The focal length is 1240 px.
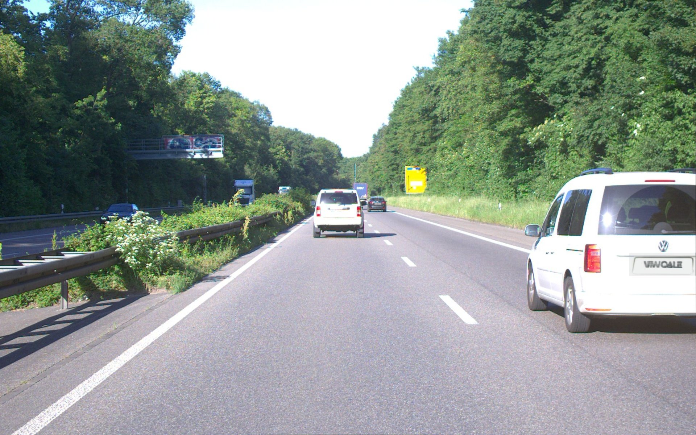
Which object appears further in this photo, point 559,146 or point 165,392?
point 559,146

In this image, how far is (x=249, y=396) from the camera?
950cm

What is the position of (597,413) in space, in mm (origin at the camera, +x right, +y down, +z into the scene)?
(1790, 1416, 8844)

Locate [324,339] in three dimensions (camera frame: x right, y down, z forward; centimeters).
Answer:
(-22, 132, 1315)

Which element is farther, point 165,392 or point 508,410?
point 165,392

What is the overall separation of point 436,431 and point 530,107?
66.1 meters

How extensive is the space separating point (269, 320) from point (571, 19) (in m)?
54.8

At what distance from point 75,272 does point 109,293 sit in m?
3.01

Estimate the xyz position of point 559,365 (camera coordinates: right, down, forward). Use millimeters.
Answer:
(1930, 1368, 11220)

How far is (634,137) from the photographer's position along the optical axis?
51.0 m

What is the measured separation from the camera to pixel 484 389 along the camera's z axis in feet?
32.0

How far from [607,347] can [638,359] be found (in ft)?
2.52

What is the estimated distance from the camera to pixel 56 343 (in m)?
13.2

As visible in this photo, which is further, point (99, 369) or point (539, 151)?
point (539, 151)

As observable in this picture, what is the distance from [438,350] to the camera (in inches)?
480

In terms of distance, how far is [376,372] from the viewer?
10.7 metres

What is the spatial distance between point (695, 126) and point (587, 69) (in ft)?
45.5

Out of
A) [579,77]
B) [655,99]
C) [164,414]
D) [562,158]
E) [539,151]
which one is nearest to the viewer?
[164,414]

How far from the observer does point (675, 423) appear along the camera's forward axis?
27.4 feet

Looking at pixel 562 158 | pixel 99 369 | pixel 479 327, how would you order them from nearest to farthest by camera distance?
pixel 99 369
pixel 479 327
pixel 562 158

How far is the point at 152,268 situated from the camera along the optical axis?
67.4 feet

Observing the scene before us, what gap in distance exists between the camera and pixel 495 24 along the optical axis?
66.6m

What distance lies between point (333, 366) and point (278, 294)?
25.9 feet
